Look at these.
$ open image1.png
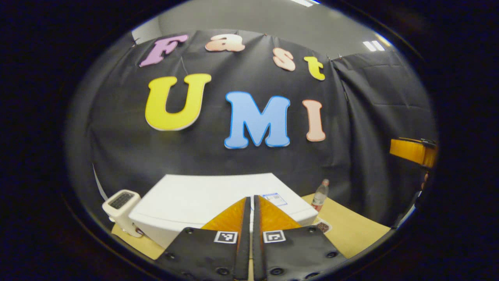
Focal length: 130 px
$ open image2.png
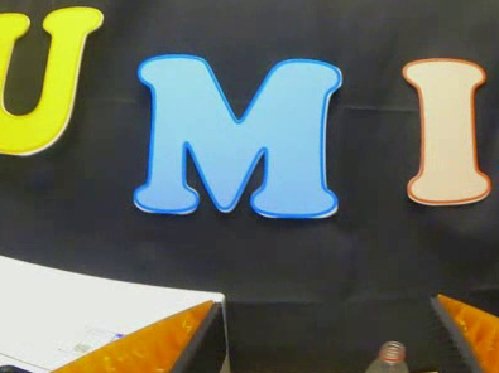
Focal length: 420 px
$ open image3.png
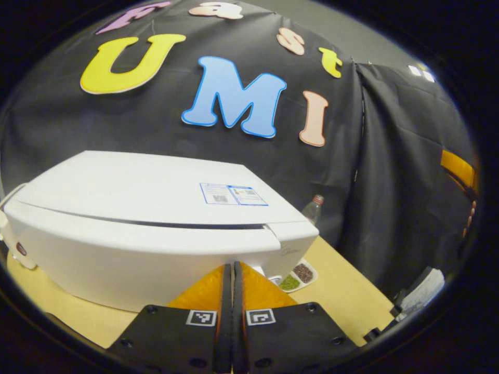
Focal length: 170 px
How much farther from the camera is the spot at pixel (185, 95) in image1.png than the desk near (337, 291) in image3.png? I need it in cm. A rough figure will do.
12 cm
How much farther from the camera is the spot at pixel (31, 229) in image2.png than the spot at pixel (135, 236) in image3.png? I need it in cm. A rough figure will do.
57 cm
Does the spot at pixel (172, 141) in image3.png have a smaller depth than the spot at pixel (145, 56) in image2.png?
yes
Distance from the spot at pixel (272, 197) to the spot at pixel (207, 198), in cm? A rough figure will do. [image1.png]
around 17 cm
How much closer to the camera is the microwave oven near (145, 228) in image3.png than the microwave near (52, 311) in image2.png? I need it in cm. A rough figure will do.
31 cm
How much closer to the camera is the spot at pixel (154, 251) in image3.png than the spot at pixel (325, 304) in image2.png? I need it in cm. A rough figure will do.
57 cm
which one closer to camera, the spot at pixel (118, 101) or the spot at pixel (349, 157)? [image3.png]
the spot at pixel (118, 101)
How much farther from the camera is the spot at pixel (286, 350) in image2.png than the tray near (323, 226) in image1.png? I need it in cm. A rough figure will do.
30 cm
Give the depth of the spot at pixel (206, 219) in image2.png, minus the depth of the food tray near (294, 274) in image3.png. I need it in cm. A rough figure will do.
26 cm
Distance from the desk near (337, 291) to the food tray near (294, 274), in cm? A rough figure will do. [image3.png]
around 18 cm
